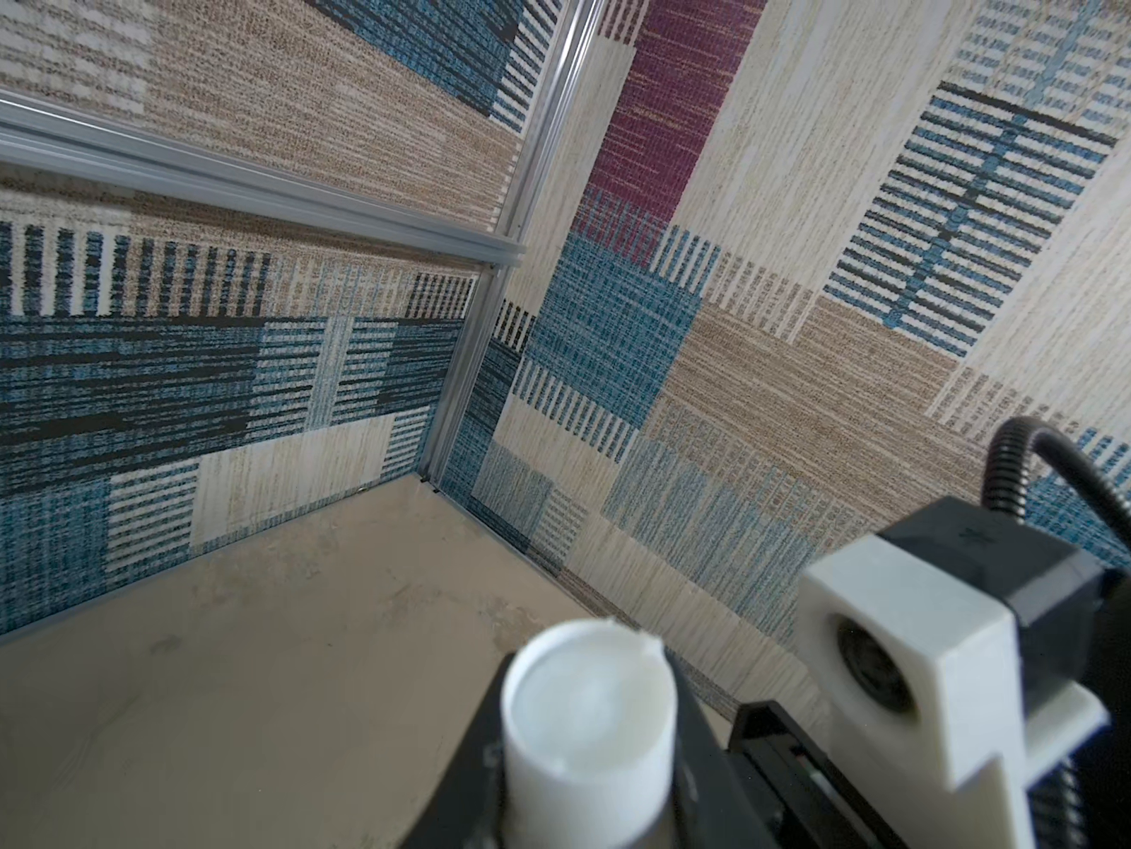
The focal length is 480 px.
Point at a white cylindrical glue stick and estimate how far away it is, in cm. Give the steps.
Position in the image: (587, 697)
Endpoints: (504, 734), (674, 734)
Apparent size = 674 - 504 = 170 px
Real size ≈ 2.2 cm
Distance = focal length * real size / apparent size = 480 * 2.2 / 170 = 6.2 cm
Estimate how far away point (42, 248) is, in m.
0.317
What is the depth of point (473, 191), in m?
0.618
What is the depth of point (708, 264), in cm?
60.2
